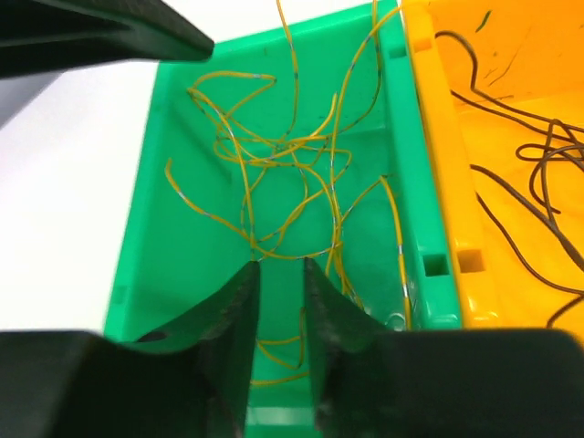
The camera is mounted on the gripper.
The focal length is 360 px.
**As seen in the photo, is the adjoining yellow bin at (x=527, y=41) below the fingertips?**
No.

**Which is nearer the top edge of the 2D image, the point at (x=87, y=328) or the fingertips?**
The fingertips are closer to the top edge than the point at (x=87, y=328).

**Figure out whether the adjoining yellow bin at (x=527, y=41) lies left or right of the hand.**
Right for the adjoining yellow bin.

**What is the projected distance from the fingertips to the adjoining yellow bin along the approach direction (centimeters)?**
Roughly 8.7 cm ahead of the tips.

